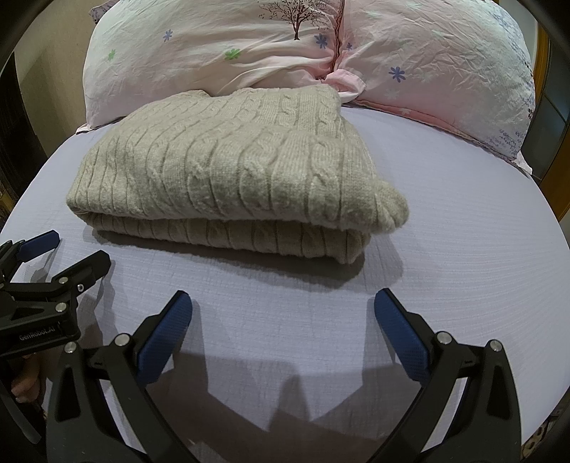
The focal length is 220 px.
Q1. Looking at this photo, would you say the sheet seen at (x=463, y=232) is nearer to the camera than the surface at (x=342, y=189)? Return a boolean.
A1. false

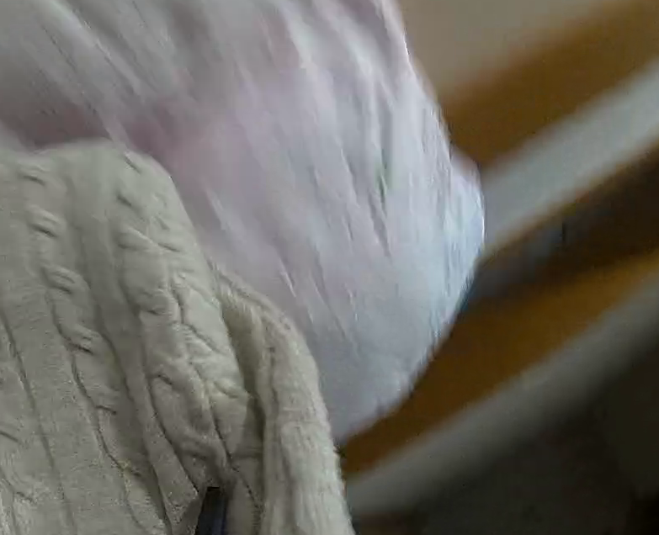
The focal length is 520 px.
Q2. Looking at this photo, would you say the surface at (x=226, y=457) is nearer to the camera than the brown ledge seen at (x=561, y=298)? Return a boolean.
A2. true

